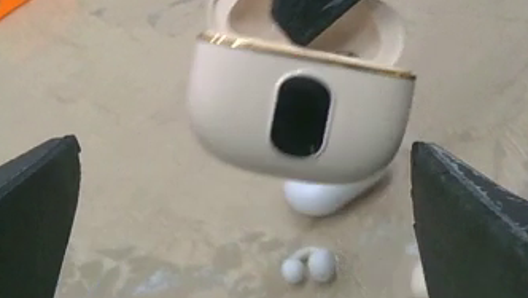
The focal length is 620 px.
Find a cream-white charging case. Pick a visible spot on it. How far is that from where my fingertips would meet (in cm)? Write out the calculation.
Where the fingertips would meet: at (241, 165), depth ≈ 14.8 cm
Cream-white charging case: at (282, 109), depth ≈ 13.8 cm
Forward = object depth − fingertip depth = 13.8 − 14.8 = -1.0 cm
Right of the fingertips ≈ 1.0 cm
Down from the fingertips ≈ -1.4 cm
Straight-line distance = √(forward² + right² + down²) = √((-1.0)² + 1.0² + (-1.4)²) = 2.0 cm
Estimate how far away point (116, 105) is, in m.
0.49
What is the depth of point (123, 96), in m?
0.50
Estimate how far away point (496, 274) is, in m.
0.10
